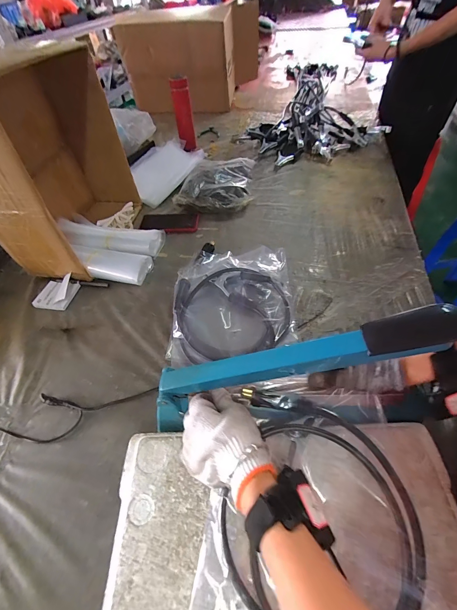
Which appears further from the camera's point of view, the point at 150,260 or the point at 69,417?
the point at 150,260

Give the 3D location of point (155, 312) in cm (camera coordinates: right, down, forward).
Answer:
(-15.9, 1.7, 61.5)

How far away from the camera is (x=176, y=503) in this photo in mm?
346

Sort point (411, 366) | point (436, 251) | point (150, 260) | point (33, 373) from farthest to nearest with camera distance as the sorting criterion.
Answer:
point (436, 251) → point (150, 260) → point (33, 373) → point (411, 366)

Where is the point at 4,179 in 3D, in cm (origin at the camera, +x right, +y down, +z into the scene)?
(-39.0, -21.8, 49.5)

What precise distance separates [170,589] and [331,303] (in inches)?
20.05

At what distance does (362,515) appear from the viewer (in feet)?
1.032

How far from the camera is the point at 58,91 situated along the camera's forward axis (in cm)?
66.2

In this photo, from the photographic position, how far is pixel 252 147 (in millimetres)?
1151

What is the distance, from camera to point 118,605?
29.2 centimetres

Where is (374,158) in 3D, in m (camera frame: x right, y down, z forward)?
(0.524, -0.524, 1.019)

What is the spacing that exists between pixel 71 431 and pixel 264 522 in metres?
0.368

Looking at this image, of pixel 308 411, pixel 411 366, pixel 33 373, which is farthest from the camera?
pixel 33 373

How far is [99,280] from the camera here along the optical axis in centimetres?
68.0

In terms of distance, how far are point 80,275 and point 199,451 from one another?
0.529 m

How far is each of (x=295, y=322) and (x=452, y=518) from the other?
1.130 ft

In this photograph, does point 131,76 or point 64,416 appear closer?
point 64,416

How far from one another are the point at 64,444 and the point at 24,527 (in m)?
0.106

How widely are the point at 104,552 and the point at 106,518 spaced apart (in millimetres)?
35

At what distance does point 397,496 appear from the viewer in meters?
0.310

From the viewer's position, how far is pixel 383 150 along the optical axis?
3.483 feet

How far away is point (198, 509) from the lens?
34.1 centimetres

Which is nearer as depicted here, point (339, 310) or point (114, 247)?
point (339, 310)
